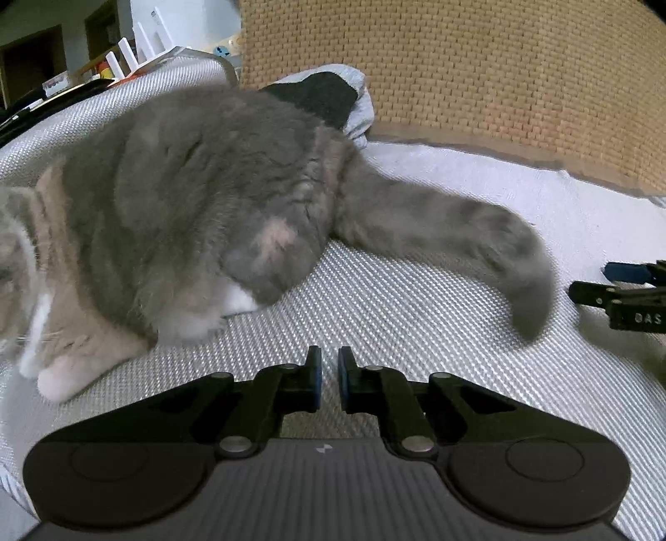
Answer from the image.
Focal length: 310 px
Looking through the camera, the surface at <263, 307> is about 213 mm away.
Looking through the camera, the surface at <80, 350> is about 155 mm away.
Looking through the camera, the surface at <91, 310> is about 147 mm away.
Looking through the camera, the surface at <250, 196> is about 183 mm away.
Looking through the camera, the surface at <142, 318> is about 162 mm away.
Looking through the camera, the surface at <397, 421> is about 67 mm away.
